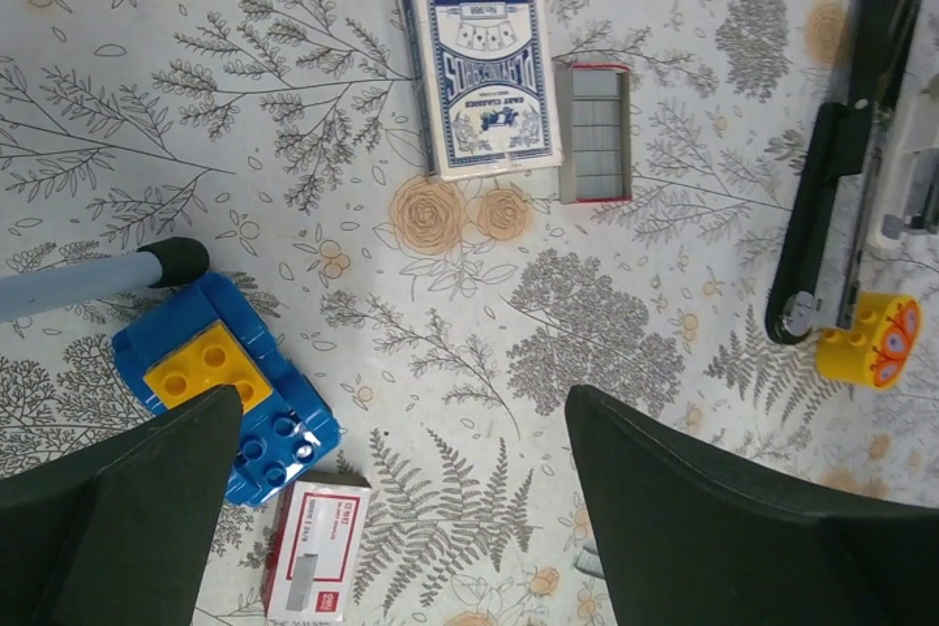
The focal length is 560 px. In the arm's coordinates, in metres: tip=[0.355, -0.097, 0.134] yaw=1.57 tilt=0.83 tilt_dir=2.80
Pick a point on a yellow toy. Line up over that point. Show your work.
Yellow toy: at (862, 352)
Where the gripper would land: (321, 332)
Error right in the picture: about 0.333 m
Error up in the picture: about -0.022 m
Picture right, in the arm's axes = (cos(yaw), sin(yaw)) = (cos(1.57), sin(1.57)) = (0.001, 1.000)
Picture up, in the arm's axes = (-sin(yaw), cos(yaw)) = (-1.000, 0.001)
Move = error right * picture right + error up * picture up = 0.333 * (0.001, 1.000) + (-0.022) * (-1.000, 0.001) = (0.022, 0.333) m
New position = tip + move = (0.355, -0.097) + (0.022, 0.333) = (0.377, 0.236) m
Distance to move = sqrt(0.022^2 + 0.333^2) = 0.334 m
Lined up before moving (within 0.02 m)? 0.334 >= 0.02, so no
